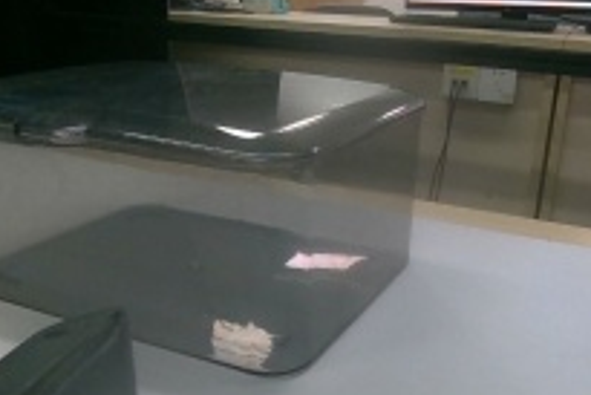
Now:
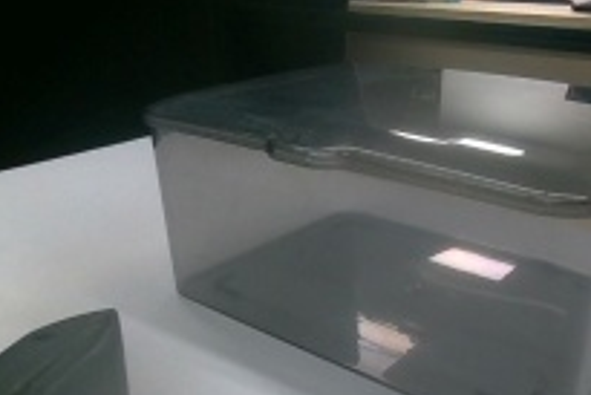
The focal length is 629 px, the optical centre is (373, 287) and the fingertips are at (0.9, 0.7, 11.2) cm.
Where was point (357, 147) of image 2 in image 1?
[95, 126]
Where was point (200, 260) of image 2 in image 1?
out of view
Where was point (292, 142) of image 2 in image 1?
[37, 125]
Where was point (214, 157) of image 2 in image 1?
out of view
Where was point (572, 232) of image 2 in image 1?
[281, 189]
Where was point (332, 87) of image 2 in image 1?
[96, 80]
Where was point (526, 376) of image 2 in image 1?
[273, 323]
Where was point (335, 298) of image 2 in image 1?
[108, 276]
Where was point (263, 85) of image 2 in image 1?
[29, 79]
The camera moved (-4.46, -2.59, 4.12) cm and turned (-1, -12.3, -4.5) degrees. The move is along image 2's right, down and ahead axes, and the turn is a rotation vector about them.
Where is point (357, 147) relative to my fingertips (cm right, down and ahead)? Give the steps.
In image 1: (95, 126)
Lens distortion: small
Without the rotation = (95, 126) rotated by (1, 12.3, 4.5) degrees = (256, 110)
Parallax in x = 256 - 357 = -101 px
Pixels from centre = 256 - 373 = -117 px
Depth = (focal length * move right - pixels from centre * move ahead) / parallax = (629 * (-4.46) - (-117) * 4.12) / (-101) = (-2805.34 - (-482.04)) / (-101) = -2323.3 / (-101) = 23.0 cm
Right of the camera = (x - centre x) * depth / focal length = (357 - 373) * 23.0 / 629 = -0.6 cm
Down from the camera = (y - centre y) * depth / focal length = (147 - 287) * 23.0 / 629 = -5.1 cm
Offset = (right, down, depth) - fingertips = (-0.6, -5.1, 23.0) - (0.9, 0.7, 11.2) = (-1.5, -5.8, 11.8) cm
Between the fingers? no
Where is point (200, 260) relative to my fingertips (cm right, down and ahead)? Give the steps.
In image 1: out of view, so can't triangulate
Depth by eye: about 31.8 cm
Right of the camera = (x - centre x) * depth / focal length = (200 - 373) * 31.8 / 629 = -8.7 cm
Down from the camera = (y - centre y) * depth / focal length = (260 - 287) * 31.8 / 629 = -1.4 cm
Offset = (right, down, depth) - fingertips = (-8.7, -1.4, 31.8) - (0.9, 0.7, 11.2) = (-9.6, -2.1, 20.6) cm
Between the fingers? no
